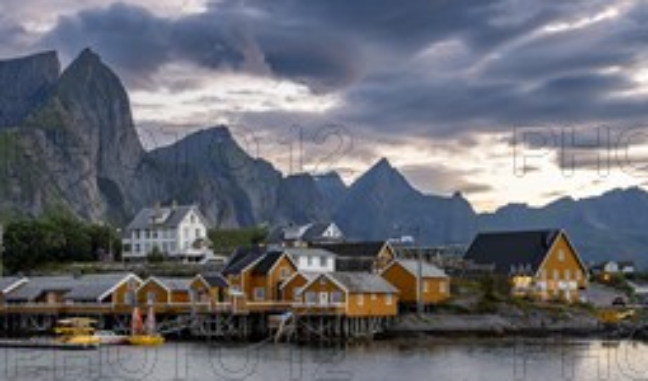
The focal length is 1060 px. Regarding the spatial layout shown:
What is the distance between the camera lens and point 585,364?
207 feet

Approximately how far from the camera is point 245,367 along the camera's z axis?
6158cm

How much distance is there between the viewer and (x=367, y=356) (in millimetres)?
68228

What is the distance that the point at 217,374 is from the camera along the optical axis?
56735 mm

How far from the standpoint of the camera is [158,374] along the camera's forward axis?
56899 mm

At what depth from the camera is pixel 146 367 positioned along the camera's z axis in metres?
61.3

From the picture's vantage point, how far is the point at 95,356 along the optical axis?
6880cm

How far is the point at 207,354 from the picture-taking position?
234 feet
